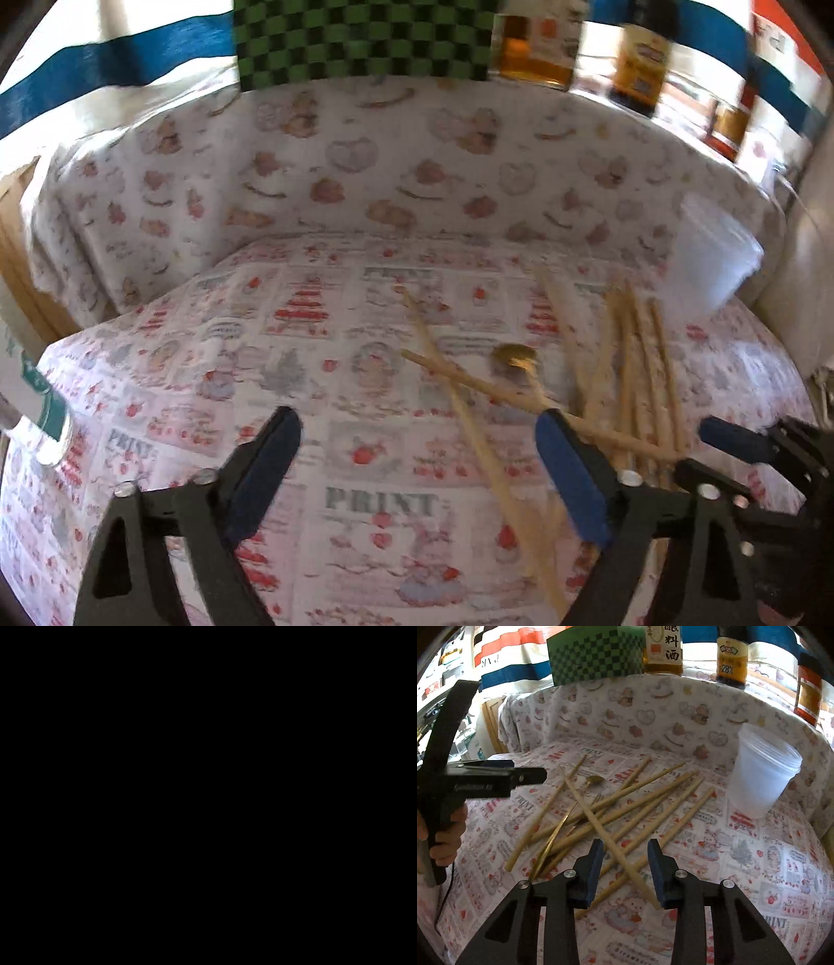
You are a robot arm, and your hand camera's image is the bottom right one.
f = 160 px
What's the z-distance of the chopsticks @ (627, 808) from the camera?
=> approximately 7.4 inches
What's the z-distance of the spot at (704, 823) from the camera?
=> approximately 6.7 inches
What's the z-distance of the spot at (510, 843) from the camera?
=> approximately 6.1 inches
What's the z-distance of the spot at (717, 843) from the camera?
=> approximately 5.9 inches
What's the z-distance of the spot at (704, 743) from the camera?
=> approximately 9.6 inches
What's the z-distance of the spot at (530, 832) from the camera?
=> approximately 6.5 inches
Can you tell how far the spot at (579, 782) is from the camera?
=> approximately 9.2 inches
